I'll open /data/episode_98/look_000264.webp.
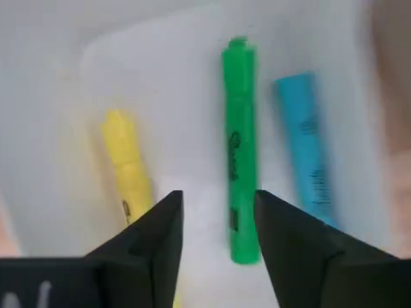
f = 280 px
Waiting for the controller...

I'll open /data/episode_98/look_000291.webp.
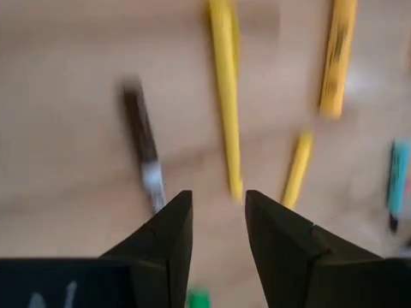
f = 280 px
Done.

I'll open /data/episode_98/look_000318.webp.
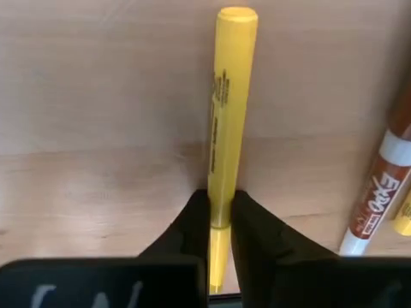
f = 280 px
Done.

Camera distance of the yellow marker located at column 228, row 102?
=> Maybe 6.6 centimeters.
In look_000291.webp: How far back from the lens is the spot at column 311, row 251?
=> Somewhere near 6.2 centimeters.
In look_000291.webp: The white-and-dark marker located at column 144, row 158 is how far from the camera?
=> Around 15.2 centimeters.
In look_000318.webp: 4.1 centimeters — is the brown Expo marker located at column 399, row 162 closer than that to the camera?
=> No.
